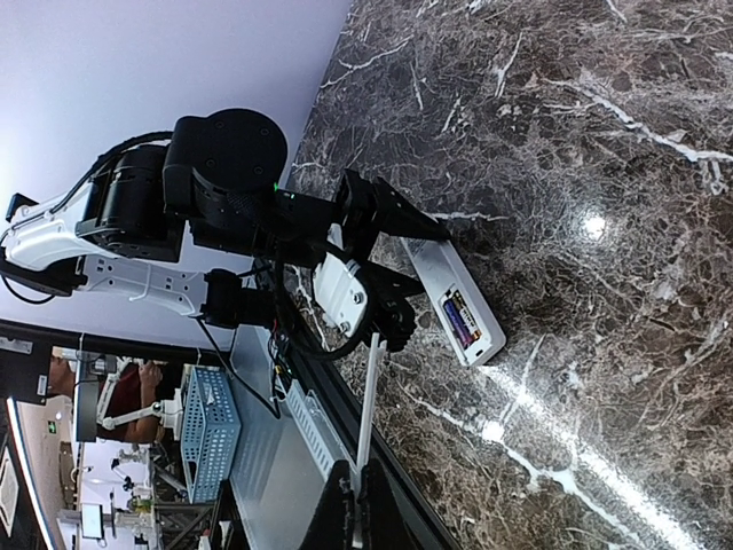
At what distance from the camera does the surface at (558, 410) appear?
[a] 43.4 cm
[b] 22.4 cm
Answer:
b
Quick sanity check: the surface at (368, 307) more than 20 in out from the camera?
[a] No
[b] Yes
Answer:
a
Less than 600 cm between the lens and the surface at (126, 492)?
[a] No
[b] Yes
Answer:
b
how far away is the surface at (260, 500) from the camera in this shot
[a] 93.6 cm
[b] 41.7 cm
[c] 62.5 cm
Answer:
c
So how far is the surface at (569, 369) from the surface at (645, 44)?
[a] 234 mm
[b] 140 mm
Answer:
a
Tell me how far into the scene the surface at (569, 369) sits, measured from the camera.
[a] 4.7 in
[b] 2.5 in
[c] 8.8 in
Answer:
c
